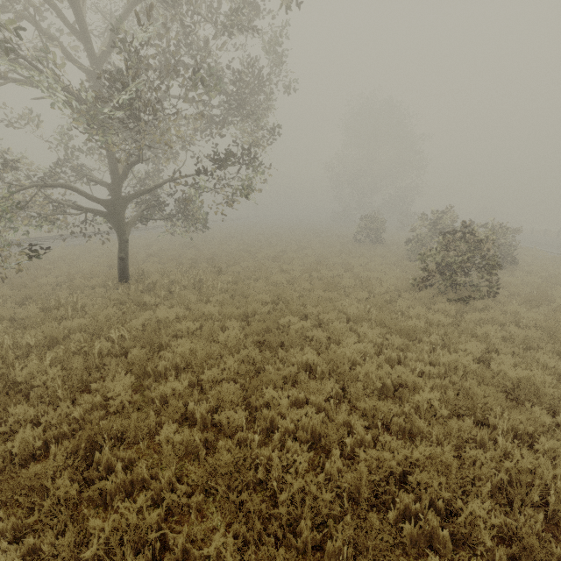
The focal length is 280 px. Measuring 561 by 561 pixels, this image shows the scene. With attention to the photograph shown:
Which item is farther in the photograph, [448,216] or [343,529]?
[448,216]

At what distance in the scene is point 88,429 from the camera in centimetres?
411

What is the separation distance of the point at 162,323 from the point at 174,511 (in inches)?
224

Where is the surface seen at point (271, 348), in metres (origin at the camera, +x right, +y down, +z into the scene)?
(-0.23, 1.73, 7.16)

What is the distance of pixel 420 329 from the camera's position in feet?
26.0

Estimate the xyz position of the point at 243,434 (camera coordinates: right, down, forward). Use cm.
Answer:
(-61, 253, 461)

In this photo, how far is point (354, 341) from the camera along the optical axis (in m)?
7.71

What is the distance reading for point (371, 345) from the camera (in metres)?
7.03

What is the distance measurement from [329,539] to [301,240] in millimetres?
25188

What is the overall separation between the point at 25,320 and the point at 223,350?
6.07 metres

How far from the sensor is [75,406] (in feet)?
17.6

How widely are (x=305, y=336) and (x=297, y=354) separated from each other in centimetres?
130

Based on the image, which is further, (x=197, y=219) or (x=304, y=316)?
(x=197, y=219)

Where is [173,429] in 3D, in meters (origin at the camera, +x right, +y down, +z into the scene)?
(-1.71, 2.38, 4.49)

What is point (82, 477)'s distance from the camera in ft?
13.2

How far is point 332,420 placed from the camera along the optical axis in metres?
4.93

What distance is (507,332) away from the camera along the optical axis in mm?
8039

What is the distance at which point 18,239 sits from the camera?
8422mm

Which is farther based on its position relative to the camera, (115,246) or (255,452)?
(115,246)

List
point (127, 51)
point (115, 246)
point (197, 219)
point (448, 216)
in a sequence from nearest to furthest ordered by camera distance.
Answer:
point (127, 51)
point (197, 219)
point (448, 216)
point (115, 246)

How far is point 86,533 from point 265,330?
16.9ft

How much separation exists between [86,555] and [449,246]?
12.5 m

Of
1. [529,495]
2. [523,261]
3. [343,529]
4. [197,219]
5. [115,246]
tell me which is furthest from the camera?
[115,246]
